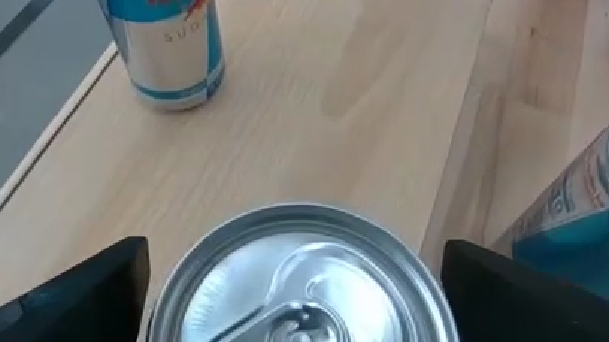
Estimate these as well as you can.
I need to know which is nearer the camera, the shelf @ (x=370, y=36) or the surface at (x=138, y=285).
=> The surface at (x=138, y=285).
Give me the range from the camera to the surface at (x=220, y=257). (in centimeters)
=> 9.2 centimeters.
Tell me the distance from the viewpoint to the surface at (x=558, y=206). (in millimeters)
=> 171 millimeters.
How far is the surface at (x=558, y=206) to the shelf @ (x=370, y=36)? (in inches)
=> 6.2 inches.
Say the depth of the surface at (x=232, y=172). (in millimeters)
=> 242 millimeters.
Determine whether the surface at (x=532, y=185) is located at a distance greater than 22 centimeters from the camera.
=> Yep.
